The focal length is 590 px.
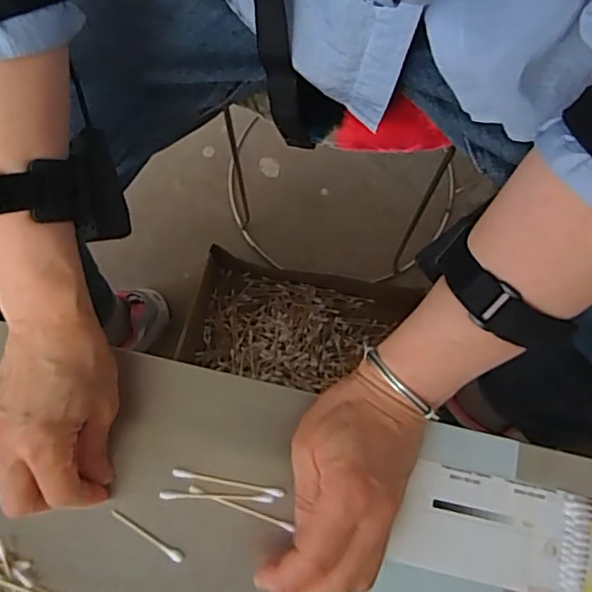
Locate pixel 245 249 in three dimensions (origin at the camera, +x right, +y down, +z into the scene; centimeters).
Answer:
(-7.9, -7.4, 91.3)

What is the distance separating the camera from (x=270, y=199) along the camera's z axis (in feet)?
3.032

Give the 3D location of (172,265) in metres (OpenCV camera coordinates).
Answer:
(-0.194, -0.049, 0.918)

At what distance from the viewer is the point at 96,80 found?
41.3 cm

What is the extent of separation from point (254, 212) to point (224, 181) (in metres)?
0.078

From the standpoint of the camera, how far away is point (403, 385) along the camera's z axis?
353mm

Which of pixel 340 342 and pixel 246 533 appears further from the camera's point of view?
pixel 340 342

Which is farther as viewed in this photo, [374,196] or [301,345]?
[374,196]

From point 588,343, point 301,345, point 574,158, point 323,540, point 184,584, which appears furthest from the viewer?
point 301,345

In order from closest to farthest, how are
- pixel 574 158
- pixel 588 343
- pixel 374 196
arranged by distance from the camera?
pixel 574 158 < pixel 588 343 < pixel 374 196

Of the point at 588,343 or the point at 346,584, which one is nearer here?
the point at 346,584

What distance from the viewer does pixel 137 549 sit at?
0.383m

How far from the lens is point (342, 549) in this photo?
0.330 metres

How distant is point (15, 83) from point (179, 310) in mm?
591

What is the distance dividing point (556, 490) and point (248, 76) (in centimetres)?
35.1

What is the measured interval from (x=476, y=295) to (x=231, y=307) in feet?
1.963

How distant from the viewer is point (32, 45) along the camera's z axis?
11.96 inches

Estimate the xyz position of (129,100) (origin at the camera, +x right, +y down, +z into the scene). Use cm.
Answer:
(-12.2, -14.4, 42.0)

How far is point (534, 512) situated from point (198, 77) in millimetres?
370

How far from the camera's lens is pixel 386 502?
0.335 m

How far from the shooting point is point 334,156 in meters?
0.958

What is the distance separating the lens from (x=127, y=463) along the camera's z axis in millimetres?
393

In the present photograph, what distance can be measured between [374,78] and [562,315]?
199 millimetres
